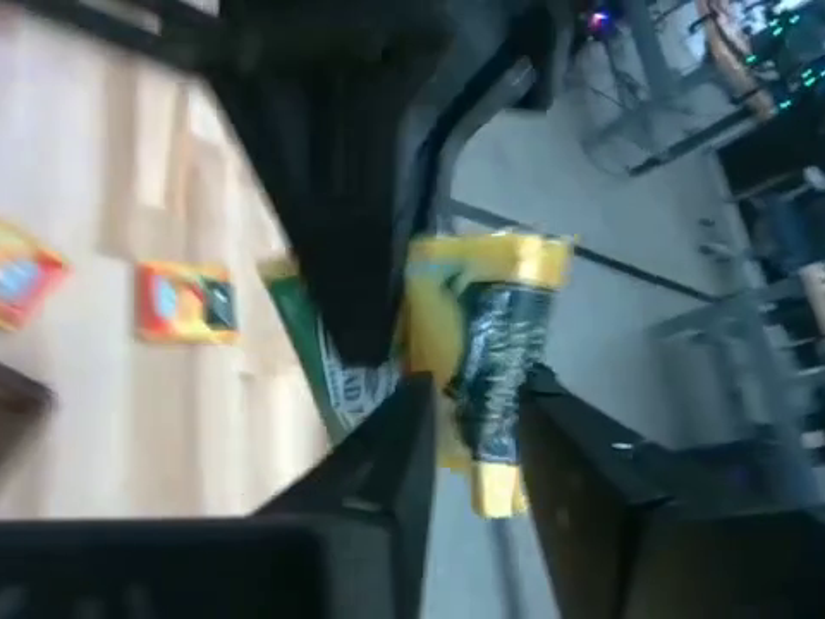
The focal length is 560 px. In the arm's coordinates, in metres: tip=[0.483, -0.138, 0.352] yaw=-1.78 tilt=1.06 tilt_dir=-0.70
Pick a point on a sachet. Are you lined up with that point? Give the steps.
Sachet: at (485, 351)
Spot straight below the gripper: (463, 409)
Error right in the picture ≈ 0.001 m
Error up in the picture ≈ 0.010 m
Picture right, in the arm's axes = (cos(yaw), sin(yaw)) = (cos(-1.78), sin(-1.78)) = (-0.208, -0.978)
Picture up, in the arm's axes = (-sin(yaw), cos(yaw)) = (0.978, -0.208)
Move = error right * picture right + error up * picture up = 0.001 * (-0.208, -0.978) + 0.010 * (0.978, -0.208) = (0.010, -0.003) m
Goal = tip + move = (0.483, -0.138) + (0.010, -0.003) = (0.493, -0.141) m
Length of the move = sqrt(0.010^2 + (-0.003)^2) = 0.010 m
Lined up (within 0.02 m)? 0.010 < 0.02, so yes
